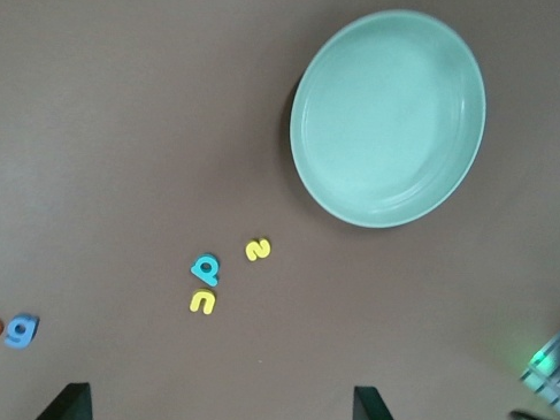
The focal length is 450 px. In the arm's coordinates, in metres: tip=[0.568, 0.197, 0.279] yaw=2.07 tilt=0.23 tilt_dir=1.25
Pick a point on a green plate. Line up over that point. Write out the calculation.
Green plate: at (386, 117)
Spot straight below the gripper: (193, 214)
Offset right in the image ≈ 0.193 m
Offset up in the image ≈ 0.088 m
Image right, in the arm's axes = (cos(yaw), sin(yaw)) = (cos(2.07), sin(2.07)) = (-0.479, 0.878)
Image up, in the arm's axes = (-sin(yaw), cos(yaw)) = (-0.878, -0.479)
Move = offset right * image right + offset up * image up = 0.193 * (-0.479, 0.878) + 0.088 * (-0.878, -0.479) = (-0.170, 0.127) m
Goal = tip + move = (0.568, 0.197) + (-0.170, 0.127) = (0.398, 0.324) m
Distance to move = sqrt((-0.170)^2 + 0.127^2) = 0.212 m
Lined up already (within 0.02 m)? 0.212 >= 0.02, so no
